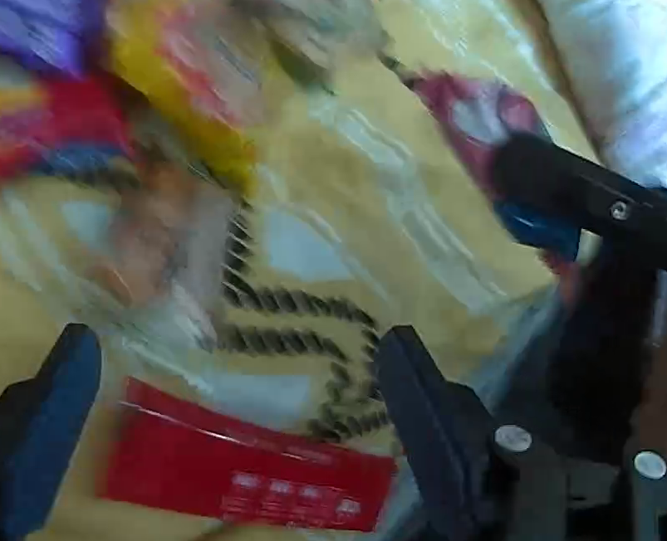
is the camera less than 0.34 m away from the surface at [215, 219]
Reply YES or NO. YES.
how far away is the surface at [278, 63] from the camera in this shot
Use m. 0.227 m.
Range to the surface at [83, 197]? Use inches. 5.8 in.
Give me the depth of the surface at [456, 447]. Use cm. 8.6 cm.
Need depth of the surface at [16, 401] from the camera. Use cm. 8.3 cm.
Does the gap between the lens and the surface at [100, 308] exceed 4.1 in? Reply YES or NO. YES.
